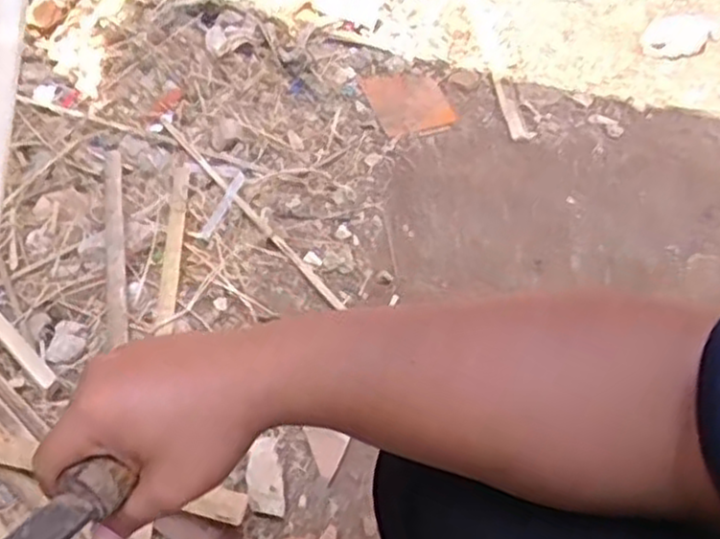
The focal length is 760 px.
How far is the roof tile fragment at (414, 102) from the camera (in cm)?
130.1
